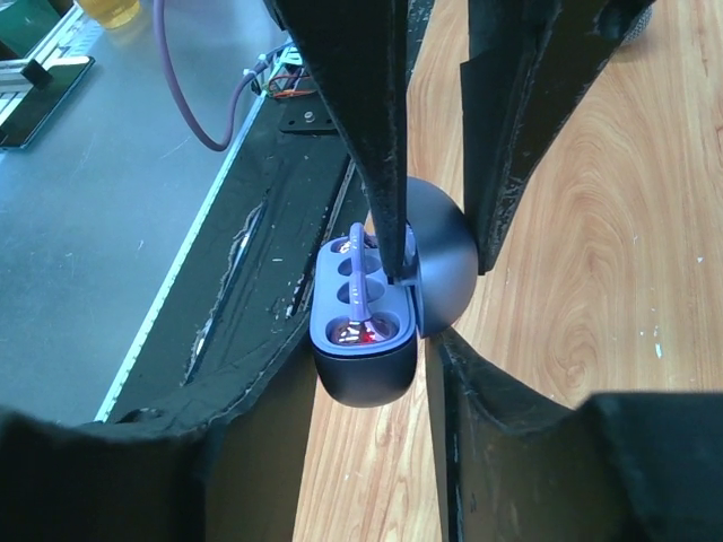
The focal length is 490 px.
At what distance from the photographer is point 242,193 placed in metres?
0.451

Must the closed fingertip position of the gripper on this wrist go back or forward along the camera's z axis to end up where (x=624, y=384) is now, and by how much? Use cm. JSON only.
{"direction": "forward", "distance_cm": 12.4}

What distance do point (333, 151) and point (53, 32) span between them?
2.074ft

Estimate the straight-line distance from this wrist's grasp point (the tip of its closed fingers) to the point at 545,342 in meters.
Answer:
0.191

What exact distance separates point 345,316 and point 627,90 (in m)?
0.377

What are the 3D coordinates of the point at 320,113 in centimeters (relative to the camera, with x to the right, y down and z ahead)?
(-3.9, -15.2, 46.9)

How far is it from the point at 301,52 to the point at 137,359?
37.2cm

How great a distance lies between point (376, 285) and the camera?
0.419ft

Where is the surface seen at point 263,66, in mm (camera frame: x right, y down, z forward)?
(-109, -231, 550)

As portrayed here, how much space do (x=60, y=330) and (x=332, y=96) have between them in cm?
44.5

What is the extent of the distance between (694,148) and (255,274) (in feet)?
1.138

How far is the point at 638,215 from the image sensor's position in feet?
1.062

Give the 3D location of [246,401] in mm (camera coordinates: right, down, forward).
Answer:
(-19, 22, 83)

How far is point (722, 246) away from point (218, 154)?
438 mm

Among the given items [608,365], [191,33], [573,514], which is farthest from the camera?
[191,33]

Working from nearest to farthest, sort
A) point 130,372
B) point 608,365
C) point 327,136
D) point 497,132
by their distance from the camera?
point 497,132
point 608,365
point 130,372
point 327,136

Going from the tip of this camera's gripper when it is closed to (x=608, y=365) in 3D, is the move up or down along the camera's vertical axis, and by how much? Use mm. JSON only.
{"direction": "down", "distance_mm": 39}

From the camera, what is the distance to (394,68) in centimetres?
7.8

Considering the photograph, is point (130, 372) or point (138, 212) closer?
point (130, 372)

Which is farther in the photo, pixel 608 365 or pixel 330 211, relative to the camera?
pixel 330 211

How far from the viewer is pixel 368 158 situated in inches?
3.72

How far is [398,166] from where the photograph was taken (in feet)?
0.318

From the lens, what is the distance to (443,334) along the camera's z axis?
0.119 m

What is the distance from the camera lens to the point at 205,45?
621 millimetres

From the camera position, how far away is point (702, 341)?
0.271 m

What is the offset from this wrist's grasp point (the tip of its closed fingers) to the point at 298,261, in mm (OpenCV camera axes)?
(-53, -25, 245)

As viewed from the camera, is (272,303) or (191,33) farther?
(191,33)
